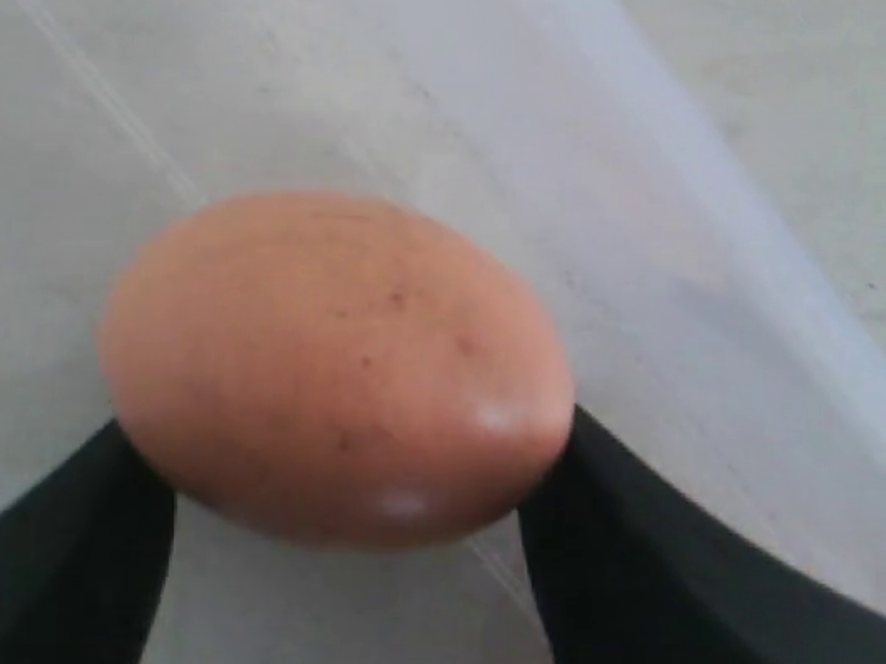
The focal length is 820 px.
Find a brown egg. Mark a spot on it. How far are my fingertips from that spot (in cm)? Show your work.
Where the fingertips would meet: pixel (345, 454), depth ≈ 12.0 cm
Brown egg: pixel (326, 368), depth ≈ 8.4 cm
Ahead = object depth - fingertip depth = 8.4 - 12.0 = -3.6 cm
Right of the fingertips ≈ -0.2 cm
Down from the fingertips ≈ -1.8 cm
Distance = √(ahead² + right² + down²) = √((-3.6)² + (-0.2)² + (-1.8)²) = 4.0 cm
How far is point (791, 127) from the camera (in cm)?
12.8
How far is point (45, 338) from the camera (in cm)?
12.4
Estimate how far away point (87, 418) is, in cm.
12.5
